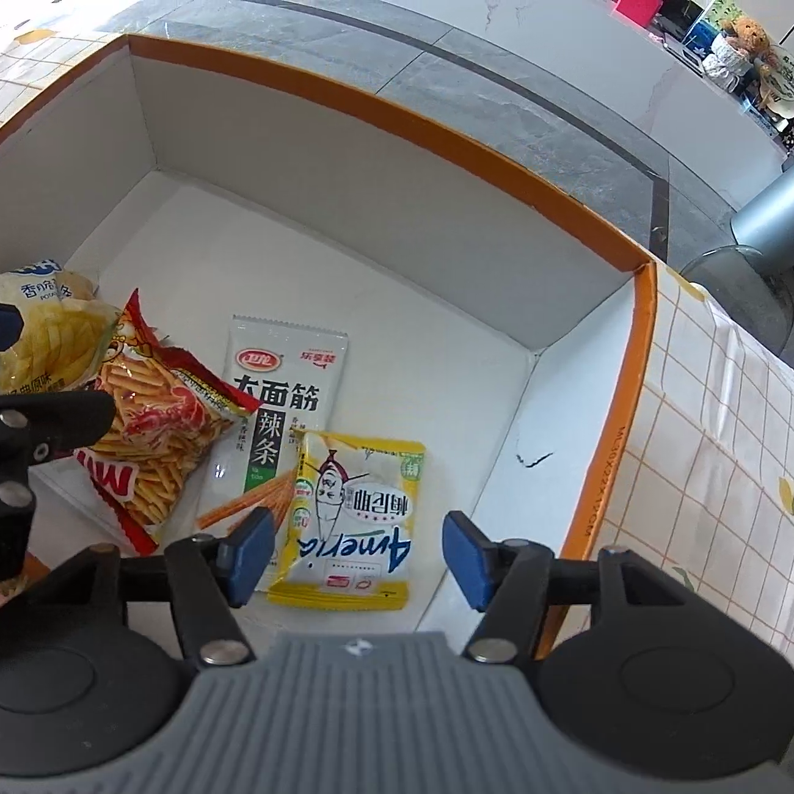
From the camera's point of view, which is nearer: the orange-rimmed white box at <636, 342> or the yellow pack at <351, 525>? orange-rimmed white box
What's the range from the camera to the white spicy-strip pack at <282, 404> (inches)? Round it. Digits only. 9
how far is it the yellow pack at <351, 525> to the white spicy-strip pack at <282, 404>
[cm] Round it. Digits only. 7
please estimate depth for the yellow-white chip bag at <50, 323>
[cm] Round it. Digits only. 16
